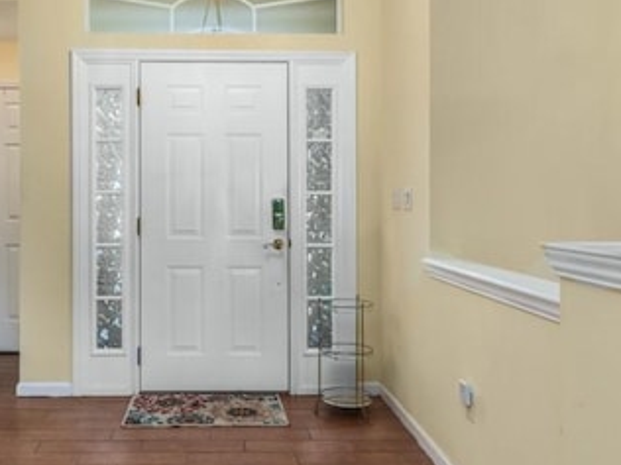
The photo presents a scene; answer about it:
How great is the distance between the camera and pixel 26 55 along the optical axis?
3502 millimetres

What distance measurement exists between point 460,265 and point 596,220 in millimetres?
849

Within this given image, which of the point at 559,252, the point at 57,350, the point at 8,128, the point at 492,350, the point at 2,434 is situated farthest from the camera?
the point at 8,128

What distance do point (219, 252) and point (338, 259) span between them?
71 cm

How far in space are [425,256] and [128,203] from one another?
5.60ft

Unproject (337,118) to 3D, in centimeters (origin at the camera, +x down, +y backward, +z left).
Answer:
(-68, -387, -14)

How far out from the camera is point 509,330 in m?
2.31

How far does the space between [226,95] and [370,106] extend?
0.85 metres

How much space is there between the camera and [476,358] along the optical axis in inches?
102

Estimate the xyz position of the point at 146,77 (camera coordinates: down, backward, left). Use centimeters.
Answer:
(-92, -364, 97)

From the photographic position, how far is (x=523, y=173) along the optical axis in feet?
10.3

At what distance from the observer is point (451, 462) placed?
2843mm

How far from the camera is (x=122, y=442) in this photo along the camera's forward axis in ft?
9.98

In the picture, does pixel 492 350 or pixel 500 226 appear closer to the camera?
pixel 492 350

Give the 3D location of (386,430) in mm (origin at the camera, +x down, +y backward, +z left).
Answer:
(992, -3404, -355)

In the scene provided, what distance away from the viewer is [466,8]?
9.95 feet

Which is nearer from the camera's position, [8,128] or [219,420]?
[219,420]

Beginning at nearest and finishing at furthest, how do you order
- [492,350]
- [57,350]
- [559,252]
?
[559,252] → [492,350] → [57,350]

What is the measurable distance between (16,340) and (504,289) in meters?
3.72

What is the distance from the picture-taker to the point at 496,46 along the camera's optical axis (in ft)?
10.1

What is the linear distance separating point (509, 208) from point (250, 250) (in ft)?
4.75

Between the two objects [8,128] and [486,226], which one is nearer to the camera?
[486,226]

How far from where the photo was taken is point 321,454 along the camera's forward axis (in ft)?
10.0
